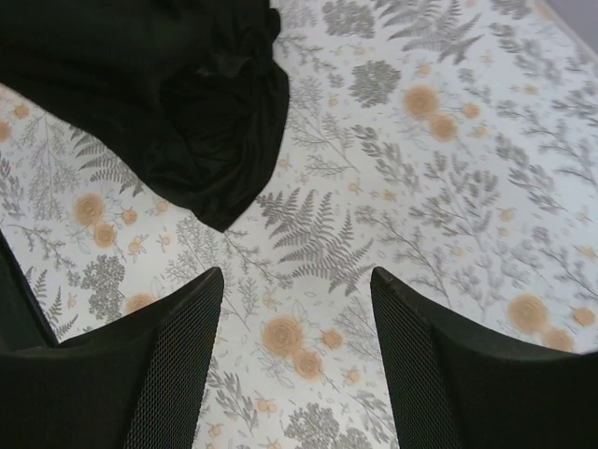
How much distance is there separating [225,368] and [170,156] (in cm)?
24.7

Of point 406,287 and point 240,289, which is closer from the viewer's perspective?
point 406,287

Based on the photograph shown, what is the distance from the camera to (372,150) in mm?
427

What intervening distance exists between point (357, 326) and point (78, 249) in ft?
1.160

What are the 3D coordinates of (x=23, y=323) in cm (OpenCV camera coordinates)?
(-34.1, 11.7, 45.0)

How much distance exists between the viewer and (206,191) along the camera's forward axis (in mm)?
411

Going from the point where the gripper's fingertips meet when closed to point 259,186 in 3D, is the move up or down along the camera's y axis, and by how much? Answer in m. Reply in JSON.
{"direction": "up", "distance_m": 0.068}

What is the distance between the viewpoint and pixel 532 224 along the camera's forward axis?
1.301 feet

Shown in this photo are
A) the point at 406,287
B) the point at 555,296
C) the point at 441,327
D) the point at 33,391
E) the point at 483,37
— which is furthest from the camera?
the point at 483,37

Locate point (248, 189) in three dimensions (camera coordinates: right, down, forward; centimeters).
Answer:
(-5.9, -4.5, 42.2)

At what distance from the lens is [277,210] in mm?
431

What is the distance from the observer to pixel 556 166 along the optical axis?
0.401 m

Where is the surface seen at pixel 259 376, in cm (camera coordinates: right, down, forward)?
(-4.5, 16.6, 41.0)

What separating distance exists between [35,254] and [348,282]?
1.294 feet

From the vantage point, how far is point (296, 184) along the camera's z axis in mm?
433

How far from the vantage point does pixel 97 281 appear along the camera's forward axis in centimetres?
44.6

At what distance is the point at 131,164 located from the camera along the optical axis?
1.411 ft

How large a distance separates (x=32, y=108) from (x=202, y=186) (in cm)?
28.4

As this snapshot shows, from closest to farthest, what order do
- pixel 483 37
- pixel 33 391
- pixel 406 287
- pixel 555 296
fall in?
pixel 33 391 < pixel 406 287 < pixel 555 296 < pixel 483 37

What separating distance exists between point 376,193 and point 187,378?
34.8cm

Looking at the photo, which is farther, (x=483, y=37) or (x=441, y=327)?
(x=483, y=37)

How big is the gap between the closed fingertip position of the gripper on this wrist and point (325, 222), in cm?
27.7

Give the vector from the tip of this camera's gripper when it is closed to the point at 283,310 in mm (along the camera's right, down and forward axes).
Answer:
(-16, 73, 267)

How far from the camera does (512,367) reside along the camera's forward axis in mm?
51

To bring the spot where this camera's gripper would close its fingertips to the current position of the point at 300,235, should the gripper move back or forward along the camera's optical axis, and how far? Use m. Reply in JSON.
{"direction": "forward", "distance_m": 0.275}

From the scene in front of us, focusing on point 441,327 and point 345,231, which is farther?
point 345,231
